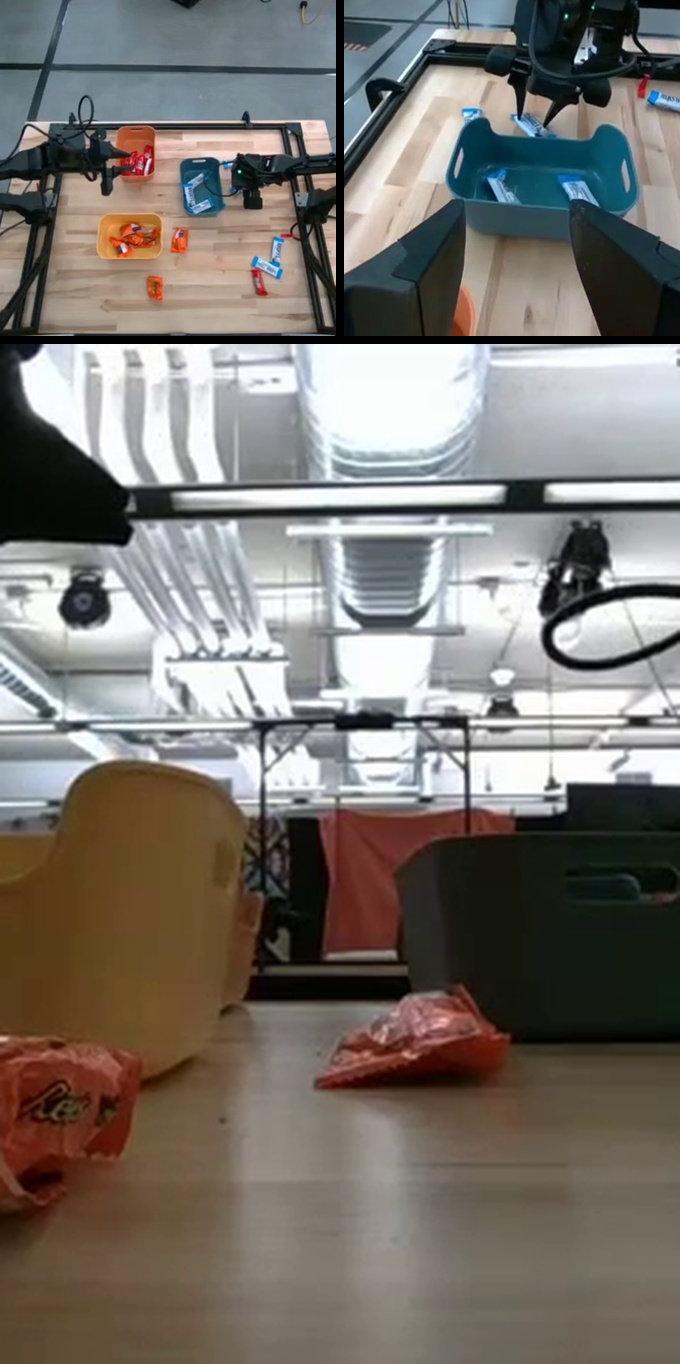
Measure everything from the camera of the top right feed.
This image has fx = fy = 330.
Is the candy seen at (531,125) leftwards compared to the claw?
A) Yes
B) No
B) No
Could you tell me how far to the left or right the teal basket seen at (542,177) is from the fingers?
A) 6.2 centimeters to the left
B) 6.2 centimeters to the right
B) 6.2 centimeters to the right
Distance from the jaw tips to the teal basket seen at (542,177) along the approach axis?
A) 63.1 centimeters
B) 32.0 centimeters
B) 32.0 centimeters
